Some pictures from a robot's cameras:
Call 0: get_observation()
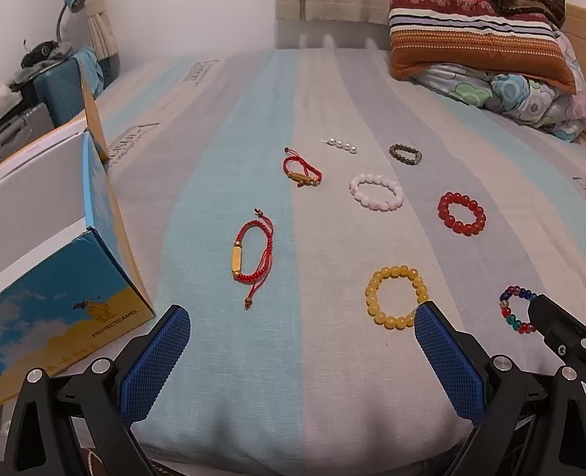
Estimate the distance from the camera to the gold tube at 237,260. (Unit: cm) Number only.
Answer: 27.3
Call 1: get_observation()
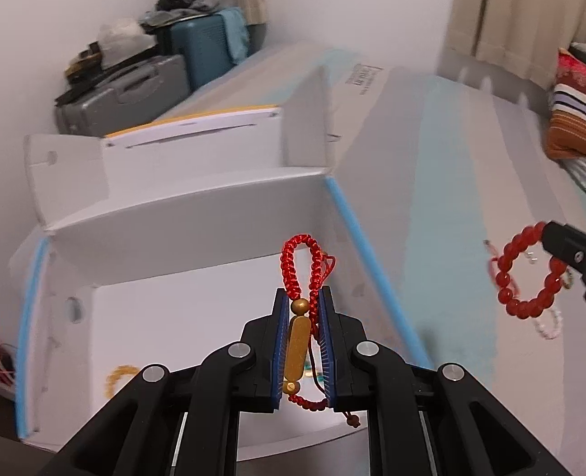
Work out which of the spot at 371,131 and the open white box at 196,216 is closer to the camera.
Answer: open white box at 196,216
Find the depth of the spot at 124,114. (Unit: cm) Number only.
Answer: 65.5
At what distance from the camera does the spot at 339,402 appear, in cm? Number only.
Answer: 6.3
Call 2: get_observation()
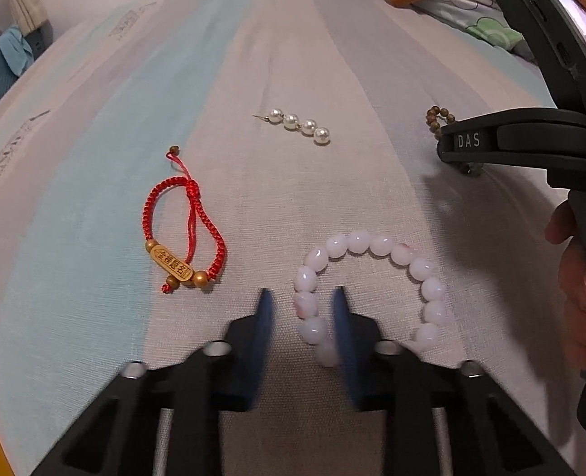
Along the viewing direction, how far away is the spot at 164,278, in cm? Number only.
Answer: 13.0
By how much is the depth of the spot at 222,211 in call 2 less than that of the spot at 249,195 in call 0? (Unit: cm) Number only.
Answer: 19.6
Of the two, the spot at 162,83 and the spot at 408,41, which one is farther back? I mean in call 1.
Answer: spot at 408,41
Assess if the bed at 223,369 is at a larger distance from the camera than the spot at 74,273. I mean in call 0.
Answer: yes
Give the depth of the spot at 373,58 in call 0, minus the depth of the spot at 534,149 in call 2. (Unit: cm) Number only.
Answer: 87.6
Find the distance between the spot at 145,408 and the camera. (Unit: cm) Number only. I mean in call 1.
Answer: 5.1
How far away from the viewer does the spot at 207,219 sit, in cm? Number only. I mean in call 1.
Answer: 29.2
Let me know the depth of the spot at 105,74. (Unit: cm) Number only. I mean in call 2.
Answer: 32.9
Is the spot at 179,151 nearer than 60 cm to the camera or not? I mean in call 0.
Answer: yes
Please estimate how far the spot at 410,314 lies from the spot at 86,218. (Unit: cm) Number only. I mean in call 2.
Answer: 20.8
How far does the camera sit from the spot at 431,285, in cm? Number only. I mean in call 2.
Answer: 11.9
